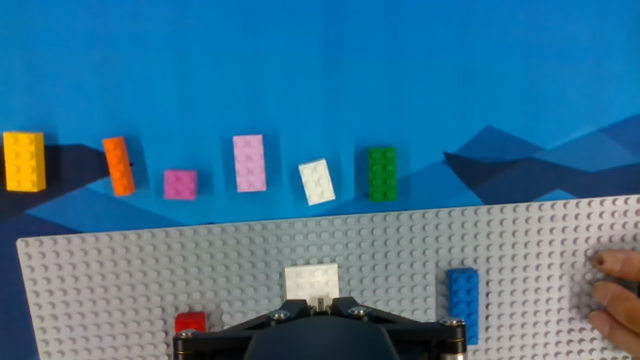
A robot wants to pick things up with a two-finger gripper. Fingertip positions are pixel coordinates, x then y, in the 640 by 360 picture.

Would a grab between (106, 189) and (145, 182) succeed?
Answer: Yes

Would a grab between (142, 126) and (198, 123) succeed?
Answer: No

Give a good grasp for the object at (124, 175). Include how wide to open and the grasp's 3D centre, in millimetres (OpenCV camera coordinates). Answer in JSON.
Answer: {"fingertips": [[93, 169], [149, 162]], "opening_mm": 31, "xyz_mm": [-116, -12, 259]}

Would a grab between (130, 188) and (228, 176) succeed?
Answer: No

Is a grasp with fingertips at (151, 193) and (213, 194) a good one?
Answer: Yes

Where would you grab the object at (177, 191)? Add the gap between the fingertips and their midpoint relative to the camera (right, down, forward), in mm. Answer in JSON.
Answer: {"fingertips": [[147, 182], [217, 183]], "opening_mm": 39, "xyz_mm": [-82, -2, 262]}

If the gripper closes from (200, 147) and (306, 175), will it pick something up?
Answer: No

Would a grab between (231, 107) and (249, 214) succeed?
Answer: Yes

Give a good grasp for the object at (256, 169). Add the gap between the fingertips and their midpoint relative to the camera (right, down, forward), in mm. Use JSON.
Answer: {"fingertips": [[218, 162], [284, 160]], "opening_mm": 38, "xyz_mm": [-42, -15, 262]}

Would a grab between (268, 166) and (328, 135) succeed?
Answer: No

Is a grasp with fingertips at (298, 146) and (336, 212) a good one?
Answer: Yes

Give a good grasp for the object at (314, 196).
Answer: [[285, 188], [347, 171]]

